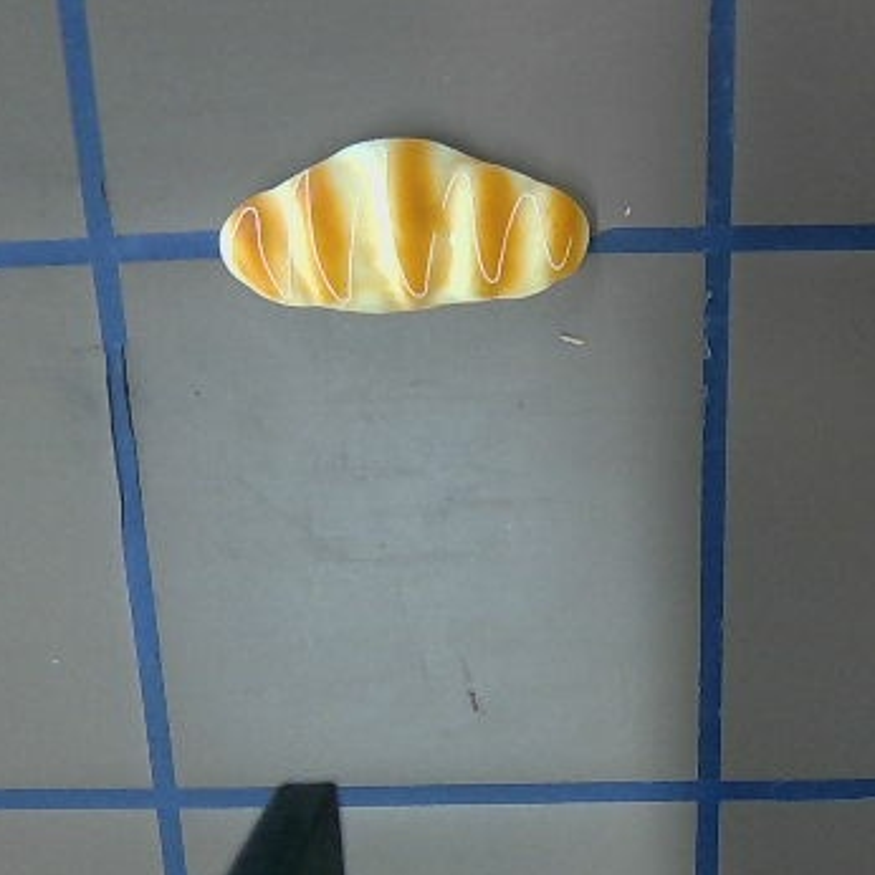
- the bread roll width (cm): 6.1
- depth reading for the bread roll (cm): 42.5
